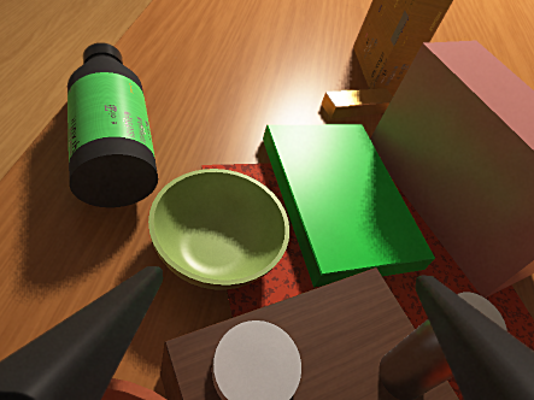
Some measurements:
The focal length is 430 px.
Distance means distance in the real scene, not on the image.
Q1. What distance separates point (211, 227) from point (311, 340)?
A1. 4.6 inches

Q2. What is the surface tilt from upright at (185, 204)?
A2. 38°

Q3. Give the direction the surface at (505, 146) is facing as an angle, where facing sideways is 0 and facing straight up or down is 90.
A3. 0°

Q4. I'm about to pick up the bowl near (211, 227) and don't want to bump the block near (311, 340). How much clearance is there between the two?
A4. 0.9 inches

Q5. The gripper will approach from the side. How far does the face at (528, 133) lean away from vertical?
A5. 90°

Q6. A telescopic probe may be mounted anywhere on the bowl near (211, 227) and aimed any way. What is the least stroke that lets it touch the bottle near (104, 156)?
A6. 0.4 inches

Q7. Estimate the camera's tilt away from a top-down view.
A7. 41°

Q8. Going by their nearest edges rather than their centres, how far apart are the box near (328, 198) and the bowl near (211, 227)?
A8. 0.7 inches

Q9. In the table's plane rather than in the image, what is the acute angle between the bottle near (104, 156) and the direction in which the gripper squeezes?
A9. 70°

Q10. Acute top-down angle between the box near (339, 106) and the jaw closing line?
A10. 26°

